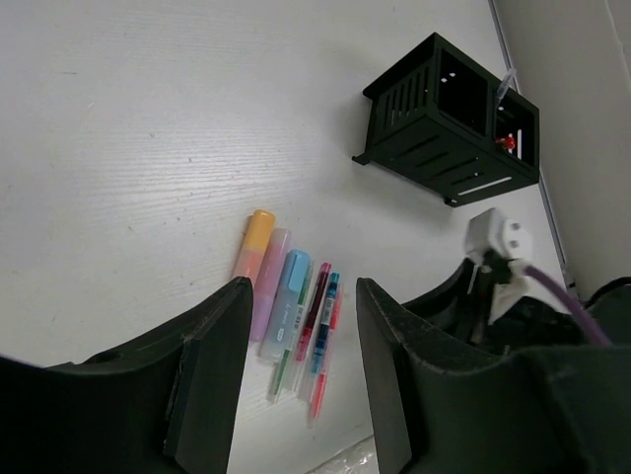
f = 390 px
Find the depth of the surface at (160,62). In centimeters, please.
Maybe 37.9 cm.
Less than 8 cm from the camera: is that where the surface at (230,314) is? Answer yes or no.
no
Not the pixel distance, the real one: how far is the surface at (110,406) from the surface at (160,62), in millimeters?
They're about 405 mm apart.
